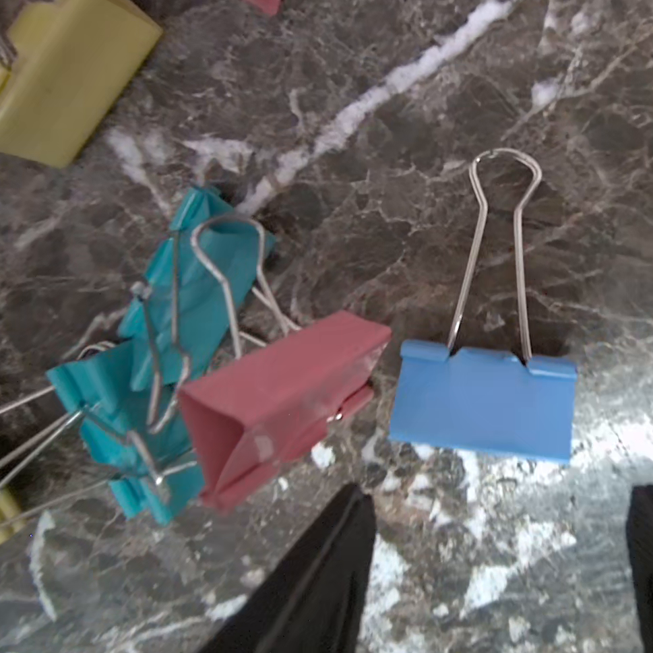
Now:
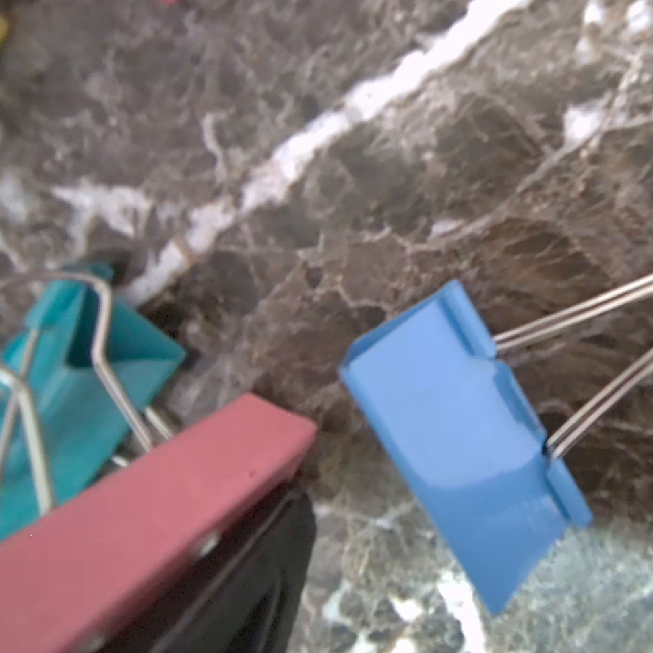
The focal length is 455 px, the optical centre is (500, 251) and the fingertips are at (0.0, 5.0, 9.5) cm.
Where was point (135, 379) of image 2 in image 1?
[236, 277]
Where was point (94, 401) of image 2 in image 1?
[213, 294]
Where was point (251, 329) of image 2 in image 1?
[317, 239]
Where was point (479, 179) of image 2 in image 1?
[475, 132]
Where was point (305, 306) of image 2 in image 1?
[355, 222]
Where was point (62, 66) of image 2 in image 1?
[196, 57]
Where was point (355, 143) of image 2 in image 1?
[392, 109]
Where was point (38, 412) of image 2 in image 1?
[178, 299]
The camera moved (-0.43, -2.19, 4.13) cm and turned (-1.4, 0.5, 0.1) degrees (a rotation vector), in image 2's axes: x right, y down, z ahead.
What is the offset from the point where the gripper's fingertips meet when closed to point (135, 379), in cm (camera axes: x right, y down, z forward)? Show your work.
Match in image 1: (236, 277)
Lens distortion: small
With the camera's turn undone = (236, 277) rotated by (1.4, -0.5, -0.1) degrees = (231, 266)
Parallax in y = 266 - 379 = -113 px
Pixels from centre = 266 - 251 = 15 px
Depth = (focal length * move down - pixels from centre * move ahead) / parallax = (455 * (-2.19) - 15 * 4.13) / (-113) = (-996.45 - 61.95) / (-113) = -1058.4 / (-113) = 9.4 cm
Right of the camera = (x - centre x) * depth / focal length = (135 - 500) * 9.4 / 455 = -7.5 cm
Down from the camera = (y - centre y) * depth / focal length = (379 - 251) * 9.4 / 455 = 2.6 cm
Offset = (right, down, depth) - fingertips = (-7.5, 2.6, 9.4) - (0.0, 5.0, 9.5) = (-7.5, -2.4, -0.1) cm
Between the fingers? no
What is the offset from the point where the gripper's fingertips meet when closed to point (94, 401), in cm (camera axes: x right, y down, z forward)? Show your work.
Match in image 1: (213, 294)
Lens distortion: small
With the camera's turn undone = (213, 294) rotated by (1.4, -0.5, -0.1) degrees = (208, 284)
Parallax in y = 284 - 401 = -117 px
Pixels from centre = 284 - 251 = 33 px
Depth = (focal length * move down - pixels from centre * move ahead) / parallax = (455 * (-2.19) - 33 * 4.13) / (-117) = (-996.45 - 136.29) / (-117) = -1132.74 / (-117) = 9.7 cm
Right of the camera ≈ -8.6 cm
Down from the camera ≈ 3.0 cm
Offset = (right, down, depth) - fingertips = (-8.6, 3.0, 9.7) - (0.0, 5.0, 9.5) = (-8.6, -2.0, 0.2) cm
Between the fingers? no
